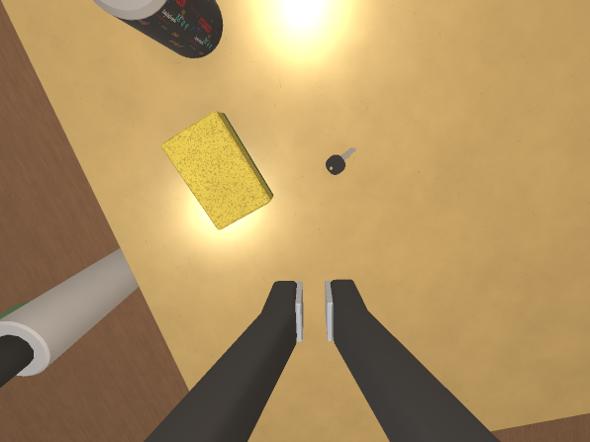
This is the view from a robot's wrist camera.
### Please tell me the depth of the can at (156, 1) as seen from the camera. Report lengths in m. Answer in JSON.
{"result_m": 0.212}

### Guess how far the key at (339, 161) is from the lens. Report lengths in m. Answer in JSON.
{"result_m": 0.348}

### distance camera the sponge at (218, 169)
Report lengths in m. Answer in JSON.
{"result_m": 0.331}

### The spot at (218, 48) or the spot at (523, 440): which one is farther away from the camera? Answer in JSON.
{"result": "spot at (523, 440)"}

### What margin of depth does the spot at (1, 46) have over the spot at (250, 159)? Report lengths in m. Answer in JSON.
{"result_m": 0.874}

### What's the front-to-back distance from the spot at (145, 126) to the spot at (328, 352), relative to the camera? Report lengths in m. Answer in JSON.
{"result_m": 0.072}

